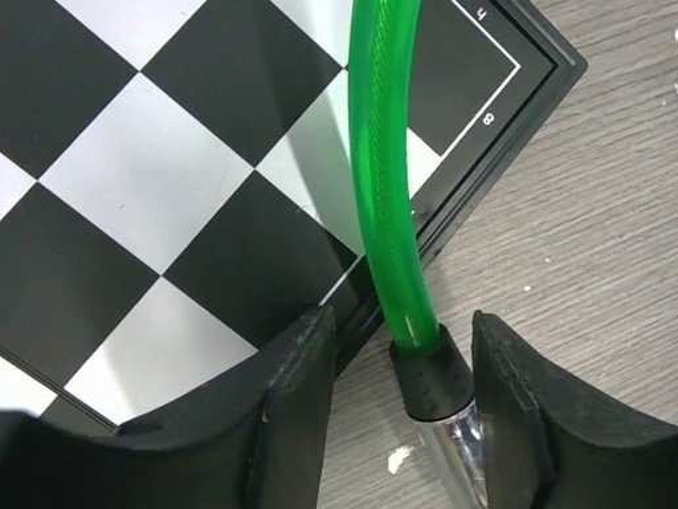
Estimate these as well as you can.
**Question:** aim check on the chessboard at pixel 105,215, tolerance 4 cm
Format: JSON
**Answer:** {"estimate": false}

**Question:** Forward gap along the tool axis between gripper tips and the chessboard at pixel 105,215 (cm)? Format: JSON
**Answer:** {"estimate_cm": 1.5}

